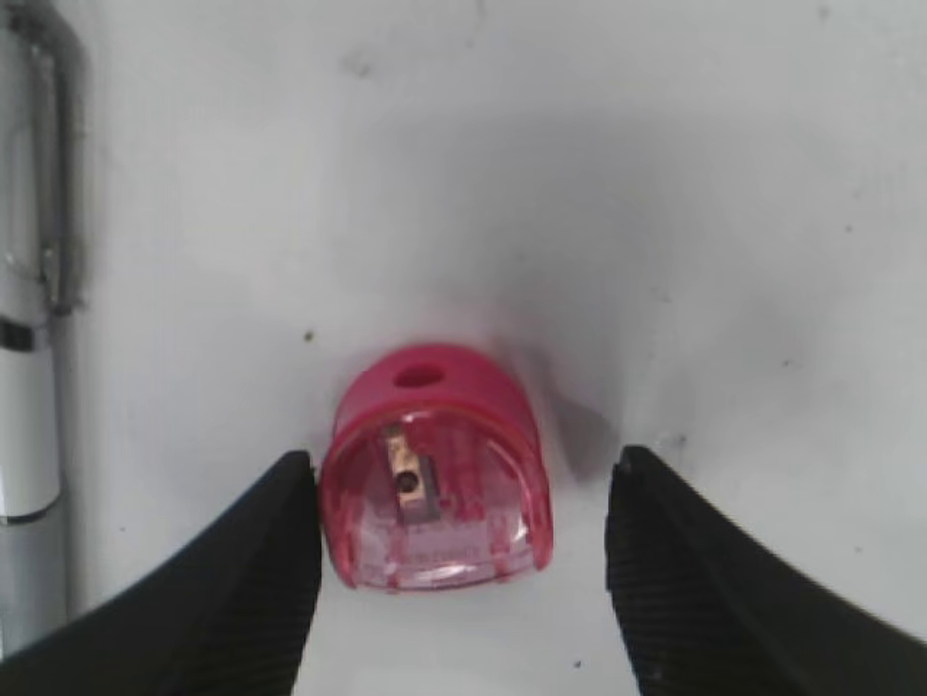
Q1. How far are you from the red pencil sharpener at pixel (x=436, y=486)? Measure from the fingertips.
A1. about 0.014 meters

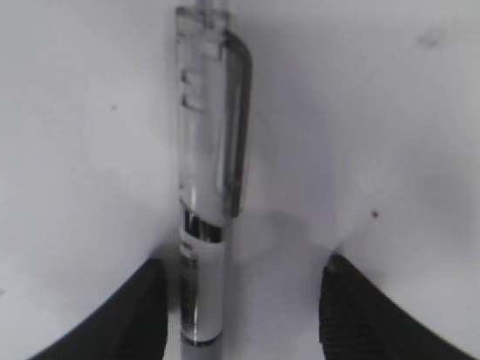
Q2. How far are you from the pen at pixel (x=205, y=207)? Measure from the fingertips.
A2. about 0.031 meters

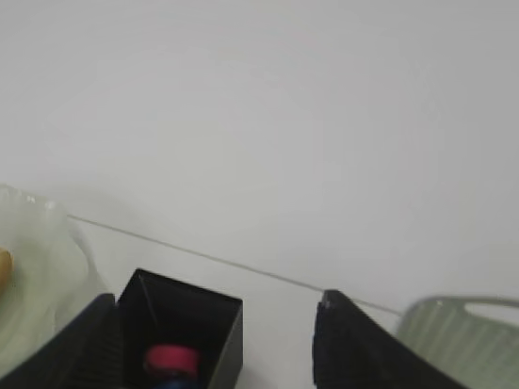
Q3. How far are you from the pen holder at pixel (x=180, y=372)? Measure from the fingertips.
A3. about 0.201 meters

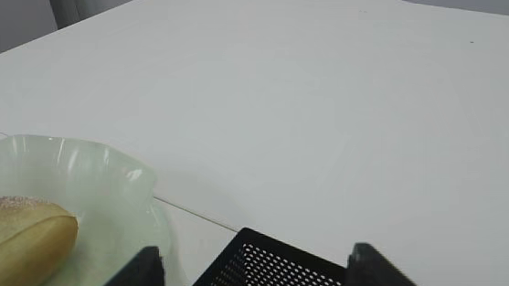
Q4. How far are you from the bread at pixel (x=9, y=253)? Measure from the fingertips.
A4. about 0.199 meters

